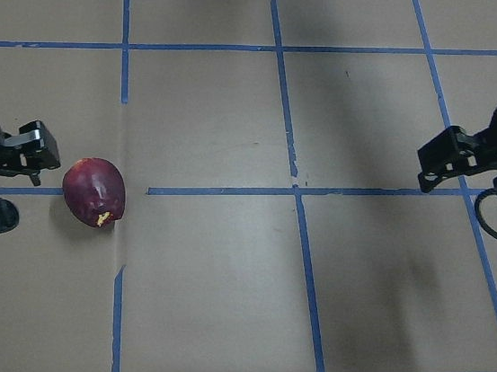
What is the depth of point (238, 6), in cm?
102.4
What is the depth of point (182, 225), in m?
0.833
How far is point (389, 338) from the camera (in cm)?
77.2
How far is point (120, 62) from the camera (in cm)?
95.6
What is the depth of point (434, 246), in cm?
83.4
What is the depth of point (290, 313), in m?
0.778
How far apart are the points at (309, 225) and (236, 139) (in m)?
0.156
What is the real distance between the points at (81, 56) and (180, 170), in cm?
23.8
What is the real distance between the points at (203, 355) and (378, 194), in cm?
32.4
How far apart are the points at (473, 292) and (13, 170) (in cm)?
60.9
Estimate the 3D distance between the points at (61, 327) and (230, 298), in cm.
21.2
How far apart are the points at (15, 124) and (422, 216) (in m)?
0.582
